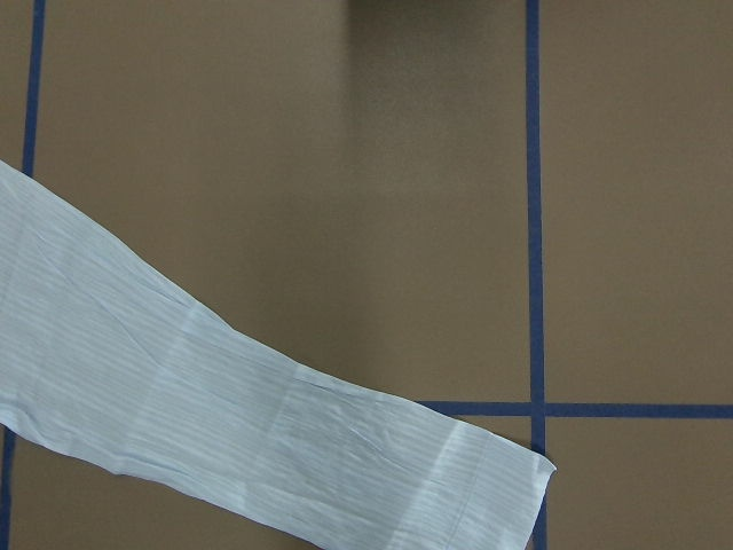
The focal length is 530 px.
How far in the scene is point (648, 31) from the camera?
402mm

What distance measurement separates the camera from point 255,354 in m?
0.401

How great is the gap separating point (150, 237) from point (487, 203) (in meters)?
0.261

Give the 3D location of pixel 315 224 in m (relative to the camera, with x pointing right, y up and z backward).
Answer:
(-0.040, 0.038, -0.406)

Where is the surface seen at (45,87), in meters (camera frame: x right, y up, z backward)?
(-0.263, 0.151, -0.430)

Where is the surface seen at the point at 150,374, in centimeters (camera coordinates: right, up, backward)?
(-16.6, -7.7, -40.4)

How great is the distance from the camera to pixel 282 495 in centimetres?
38.9

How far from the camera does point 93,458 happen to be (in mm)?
401

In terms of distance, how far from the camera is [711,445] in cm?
37.5

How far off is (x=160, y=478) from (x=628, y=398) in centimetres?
34.9

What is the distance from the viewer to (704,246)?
0.386m

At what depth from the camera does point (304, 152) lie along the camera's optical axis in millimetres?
411

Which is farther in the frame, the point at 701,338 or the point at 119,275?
the point at 119,275

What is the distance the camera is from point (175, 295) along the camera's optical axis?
1.340ft

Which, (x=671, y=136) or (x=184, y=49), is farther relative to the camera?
(x=184, y=49)

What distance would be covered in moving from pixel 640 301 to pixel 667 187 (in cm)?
8.8

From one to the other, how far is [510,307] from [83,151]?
35.7 cm

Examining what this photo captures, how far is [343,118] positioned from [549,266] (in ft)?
0.632

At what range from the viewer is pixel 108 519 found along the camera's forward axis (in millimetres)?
398

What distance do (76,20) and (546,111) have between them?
15.21 inches
